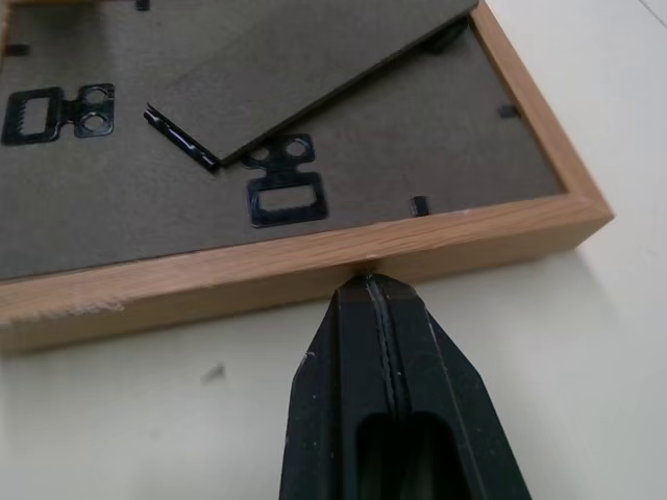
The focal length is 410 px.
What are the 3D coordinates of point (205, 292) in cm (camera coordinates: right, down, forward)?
(-2.8, 1.0, 9.2)

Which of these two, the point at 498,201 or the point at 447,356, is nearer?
the point at 447,356

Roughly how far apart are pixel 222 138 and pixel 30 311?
60 mm

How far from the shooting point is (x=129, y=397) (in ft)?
0.34

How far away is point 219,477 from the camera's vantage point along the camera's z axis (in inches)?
3.85

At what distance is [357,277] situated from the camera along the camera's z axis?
0.321 feet

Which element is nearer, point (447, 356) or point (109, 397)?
point (447, 356)

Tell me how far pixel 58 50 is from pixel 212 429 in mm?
125

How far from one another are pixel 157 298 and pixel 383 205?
0.193ft

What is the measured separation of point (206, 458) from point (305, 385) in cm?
5.5

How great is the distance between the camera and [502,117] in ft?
0.42

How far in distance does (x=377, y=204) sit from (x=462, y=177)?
0.086ft

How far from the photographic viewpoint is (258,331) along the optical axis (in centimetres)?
11.2

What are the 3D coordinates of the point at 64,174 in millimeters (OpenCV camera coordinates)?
(-69, -19, 105)

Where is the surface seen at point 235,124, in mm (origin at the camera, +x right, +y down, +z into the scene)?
(-26, -34, 111)

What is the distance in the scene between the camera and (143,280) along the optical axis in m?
0.09

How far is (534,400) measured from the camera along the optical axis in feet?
0.36

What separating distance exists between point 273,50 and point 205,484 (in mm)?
120

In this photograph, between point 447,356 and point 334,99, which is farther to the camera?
point 334,99

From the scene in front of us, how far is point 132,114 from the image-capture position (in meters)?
0.12

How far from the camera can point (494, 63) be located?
0.445ft
